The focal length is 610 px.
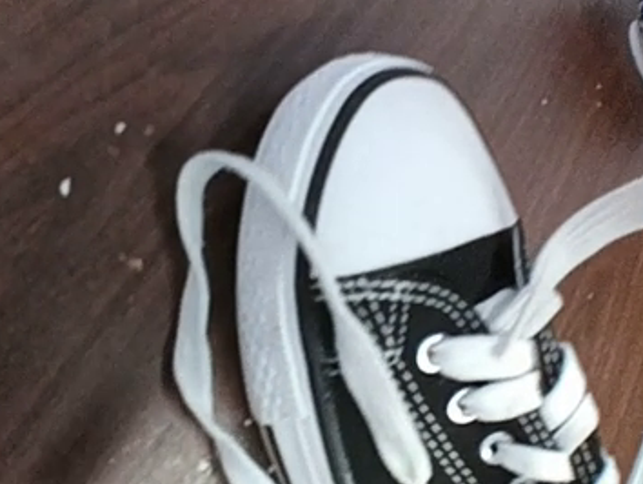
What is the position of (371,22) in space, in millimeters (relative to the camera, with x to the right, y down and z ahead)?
(19, -77, 206)

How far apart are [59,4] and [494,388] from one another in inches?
5.88

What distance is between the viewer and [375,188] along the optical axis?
0.474ft

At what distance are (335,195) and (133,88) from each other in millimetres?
61

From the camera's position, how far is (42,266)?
0.435ft

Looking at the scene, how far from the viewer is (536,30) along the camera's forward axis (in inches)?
10.70

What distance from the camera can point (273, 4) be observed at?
0.18 m

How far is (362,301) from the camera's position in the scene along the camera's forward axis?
14.1 centimetres

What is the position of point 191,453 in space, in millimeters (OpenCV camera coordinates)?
(-32, 54, 148)

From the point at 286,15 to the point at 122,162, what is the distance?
0.07 m

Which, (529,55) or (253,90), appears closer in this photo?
(253,90)

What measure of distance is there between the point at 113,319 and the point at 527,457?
0.356ft

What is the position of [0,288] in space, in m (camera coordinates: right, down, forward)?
(-0.073, 0.011, 0.126)

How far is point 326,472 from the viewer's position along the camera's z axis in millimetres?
140

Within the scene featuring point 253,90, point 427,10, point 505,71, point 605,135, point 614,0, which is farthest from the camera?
point 614,0

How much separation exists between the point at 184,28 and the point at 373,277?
0.09 metres

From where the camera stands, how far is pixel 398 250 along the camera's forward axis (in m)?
0.14

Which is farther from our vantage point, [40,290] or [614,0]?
[614,0]

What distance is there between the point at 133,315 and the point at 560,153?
0.20 m

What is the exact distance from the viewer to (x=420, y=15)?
0.731 feet

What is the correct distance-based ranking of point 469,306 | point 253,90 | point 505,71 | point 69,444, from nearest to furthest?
point 69,444, point 469,306, point 253,90, point 505,71

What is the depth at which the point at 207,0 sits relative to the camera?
0.17 meters

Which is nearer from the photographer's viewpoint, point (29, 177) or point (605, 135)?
point (29, 177)
